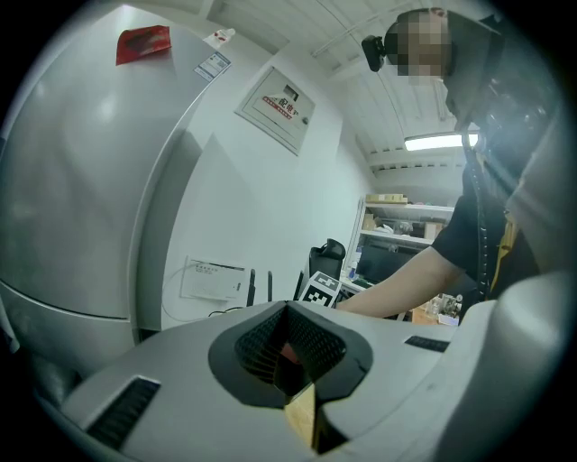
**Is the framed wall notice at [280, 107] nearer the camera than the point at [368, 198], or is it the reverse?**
The framed wall notice at [280, 107]

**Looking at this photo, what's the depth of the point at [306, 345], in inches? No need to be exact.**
~3 inches

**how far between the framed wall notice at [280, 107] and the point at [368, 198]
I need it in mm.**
~1705 millimetres

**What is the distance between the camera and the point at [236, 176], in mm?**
~638 millimetres

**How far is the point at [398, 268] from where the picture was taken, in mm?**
~1192 millimetres

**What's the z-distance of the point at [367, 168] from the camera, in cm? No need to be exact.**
~209 centimetres

